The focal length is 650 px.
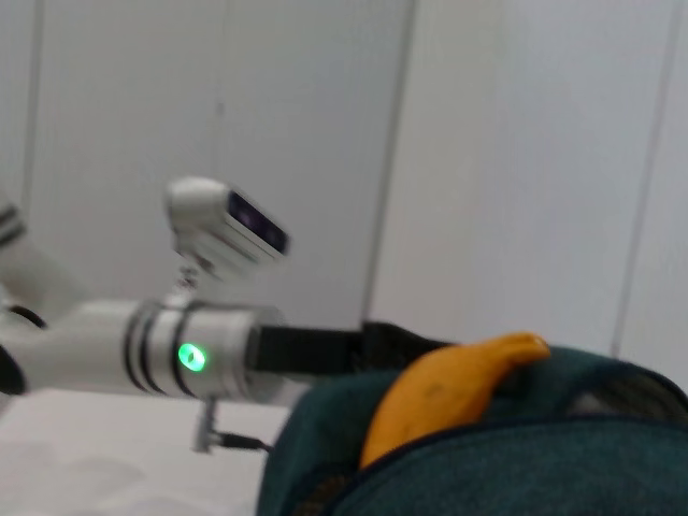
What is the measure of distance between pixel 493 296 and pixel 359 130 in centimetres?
53.6

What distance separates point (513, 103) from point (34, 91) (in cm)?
88.0

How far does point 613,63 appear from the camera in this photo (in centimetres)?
64.3

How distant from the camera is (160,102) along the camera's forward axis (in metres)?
1.222

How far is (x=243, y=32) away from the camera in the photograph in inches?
47.56

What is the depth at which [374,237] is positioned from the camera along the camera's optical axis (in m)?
1.276

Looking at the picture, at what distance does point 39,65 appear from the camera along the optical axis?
119.8cm

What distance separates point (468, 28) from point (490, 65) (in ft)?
0.347

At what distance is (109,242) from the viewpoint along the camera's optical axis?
1.250m

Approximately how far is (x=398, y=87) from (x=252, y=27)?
0.956 feet

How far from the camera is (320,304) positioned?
4.271 ft

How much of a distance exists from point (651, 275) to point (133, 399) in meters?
0.521

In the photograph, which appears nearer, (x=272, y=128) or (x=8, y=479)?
(x=8, y=479)

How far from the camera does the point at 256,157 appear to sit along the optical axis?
4.096 ft

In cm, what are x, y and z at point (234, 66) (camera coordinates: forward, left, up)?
(121.6, 21.6, 36.1)

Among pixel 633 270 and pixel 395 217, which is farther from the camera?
pixel 395 217

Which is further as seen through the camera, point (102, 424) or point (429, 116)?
point (429, 116)

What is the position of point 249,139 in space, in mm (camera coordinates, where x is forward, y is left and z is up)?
(1241, 193, 230)

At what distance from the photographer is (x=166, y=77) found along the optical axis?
3.985 ft

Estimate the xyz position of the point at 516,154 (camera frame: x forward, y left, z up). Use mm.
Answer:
(804, -204, 130)

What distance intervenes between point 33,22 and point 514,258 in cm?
96.5
